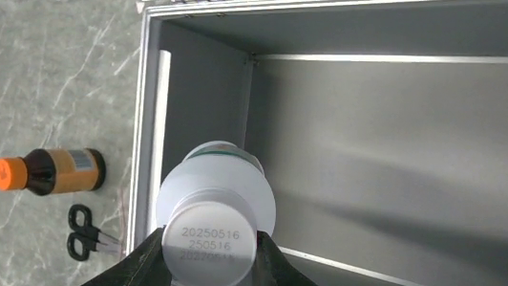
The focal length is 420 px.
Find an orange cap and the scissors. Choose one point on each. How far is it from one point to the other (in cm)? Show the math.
Orange cap: pixel (8, 167), depth ≈ 35.2 cm
Scissors: pixel (87, 240), depth ≈ 44.8 cm
Offset across the image ≈ 8.3 cm
Depth offset = 44.8 - 35.2 = 9.6 cm
Distance = √(offset across the image² + depth offset²) = √(8.3² + 9.6²) = 12.7 cm
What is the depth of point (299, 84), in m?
0.31
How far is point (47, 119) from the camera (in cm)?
47.7
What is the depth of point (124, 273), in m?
0.10
